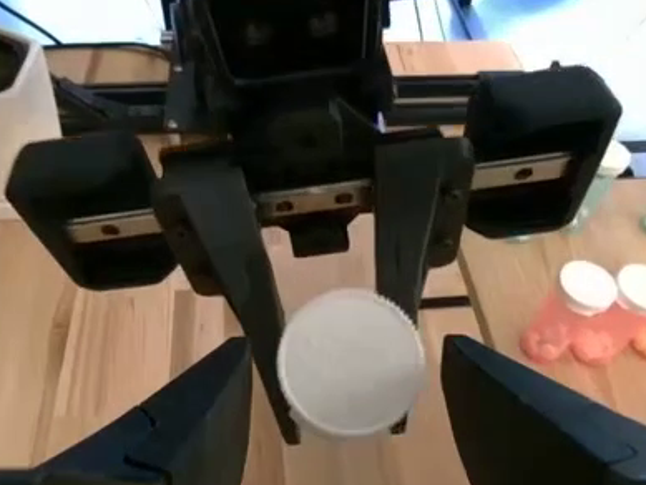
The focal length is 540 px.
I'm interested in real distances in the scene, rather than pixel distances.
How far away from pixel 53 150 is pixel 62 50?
64.5 centimetres

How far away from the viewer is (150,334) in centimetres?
45.0

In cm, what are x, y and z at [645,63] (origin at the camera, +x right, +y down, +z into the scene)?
(140.5, -77.8, 241.9)

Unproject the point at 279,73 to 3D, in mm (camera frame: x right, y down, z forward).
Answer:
(-14, -54, 174)

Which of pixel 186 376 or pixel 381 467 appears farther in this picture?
pixel 381 467

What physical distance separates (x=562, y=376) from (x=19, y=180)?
10.73 inches

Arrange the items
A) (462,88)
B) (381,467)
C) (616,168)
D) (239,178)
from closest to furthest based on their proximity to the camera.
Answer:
(239,178), (616,168), (381,467), (462,88)

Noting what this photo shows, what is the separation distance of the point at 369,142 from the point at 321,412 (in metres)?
0.10

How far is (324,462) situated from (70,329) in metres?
0.24

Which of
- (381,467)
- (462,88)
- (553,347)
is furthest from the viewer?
(462,88)

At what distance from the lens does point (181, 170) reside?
0.539 ft

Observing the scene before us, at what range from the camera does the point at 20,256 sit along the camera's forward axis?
1.615ft

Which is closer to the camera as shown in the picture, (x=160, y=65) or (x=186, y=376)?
(x=186, y=376)

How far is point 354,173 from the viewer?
17.5 centimetres

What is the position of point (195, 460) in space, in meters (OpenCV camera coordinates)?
(-0.016, 0.027, 0.065)

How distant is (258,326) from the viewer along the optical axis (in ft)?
0.47

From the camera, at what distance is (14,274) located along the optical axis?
47.8 centimetres

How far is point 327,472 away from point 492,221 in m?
0.26

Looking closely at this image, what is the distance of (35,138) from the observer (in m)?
0.48

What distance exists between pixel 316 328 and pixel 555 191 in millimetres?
128

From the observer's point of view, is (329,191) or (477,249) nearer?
(329,191)

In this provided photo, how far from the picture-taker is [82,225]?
17.1 cm

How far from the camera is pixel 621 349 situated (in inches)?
11.98
